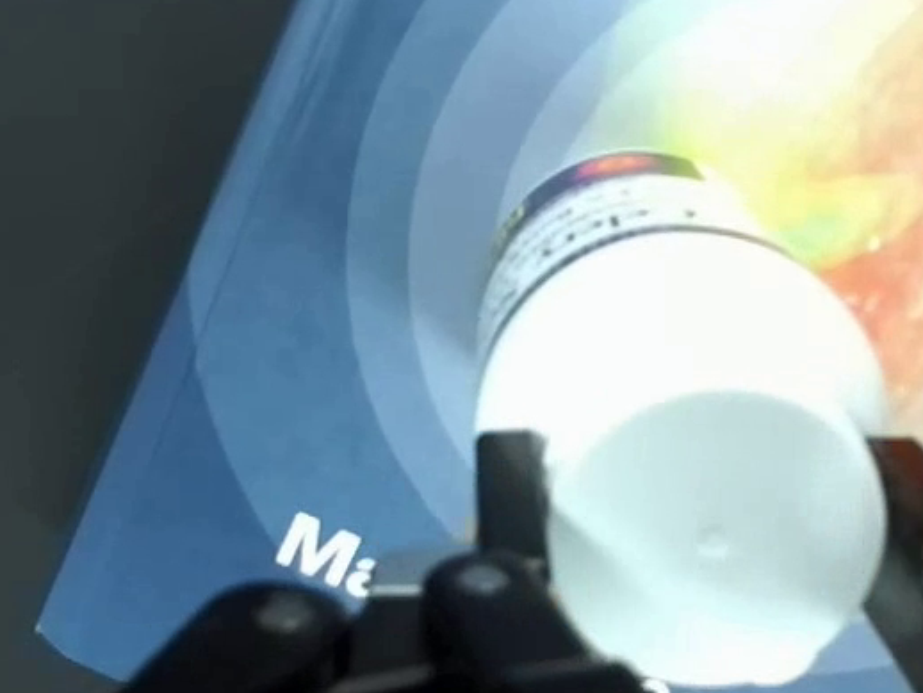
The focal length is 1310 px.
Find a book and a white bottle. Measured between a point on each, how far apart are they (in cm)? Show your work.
Book: pixel (252, 432), depth ~ 25.6 cm
White bottle: pixel (677, 317), depth ~ 16.1 cm
Gap in the image plane ~ 7.1 cm
Depth gap = 25.6 - 16.1 = 9.5 cm
Straight-line distance = sqrt(gap in the image plane**2 + depth gap**2) = sqrt(7.1**2 + 9.5**2) = 11.9 cm
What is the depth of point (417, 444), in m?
0.256
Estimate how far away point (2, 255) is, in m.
0.290
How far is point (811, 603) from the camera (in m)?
0.157
